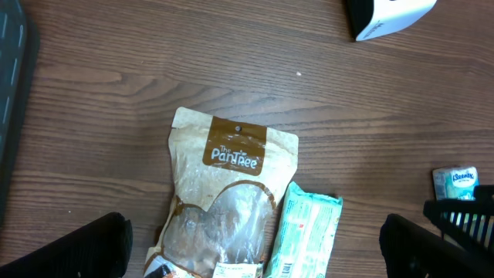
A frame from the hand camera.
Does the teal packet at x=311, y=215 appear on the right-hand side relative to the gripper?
Yes
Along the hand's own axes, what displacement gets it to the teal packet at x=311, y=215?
Right by 7.6 cm, down by 14.4 cm and forward by 16.3 cm
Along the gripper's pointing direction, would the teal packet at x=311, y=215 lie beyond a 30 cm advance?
No
